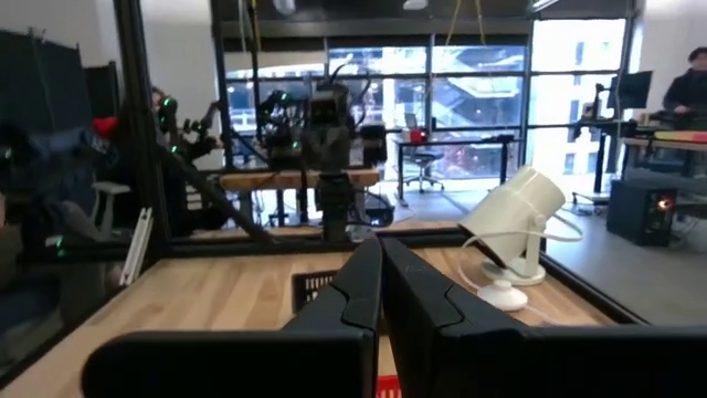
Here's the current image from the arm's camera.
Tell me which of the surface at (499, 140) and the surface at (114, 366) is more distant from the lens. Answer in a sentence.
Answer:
Of the surface at (499, 140) and the surface at (114, 366), the more distant from the viewpoint is the surface at (499, 140).
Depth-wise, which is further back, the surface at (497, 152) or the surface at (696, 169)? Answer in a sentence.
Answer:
Between the surface at (696, 169) and the surface at (497, 152), the one that lies farther from the camera is the surface at (497, 152).
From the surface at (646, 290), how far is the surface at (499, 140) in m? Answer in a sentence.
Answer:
The actual distance between the surface at (646, 290) and the surface at (499, 140) is close to 2.44 metres.
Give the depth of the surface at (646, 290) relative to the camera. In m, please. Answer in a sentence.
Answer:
The distance from the camera to the surface at (646, 290) comes out to 2.16 metres.
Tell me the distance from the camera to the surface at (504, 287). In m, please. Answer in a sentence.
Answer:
The distance between the lens and the surface at (504, 287) is 0.53 metres.
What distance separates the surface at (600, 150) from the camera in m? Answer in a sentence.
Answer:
The surface at (600, 150) sits 3.62 metres from the camera.
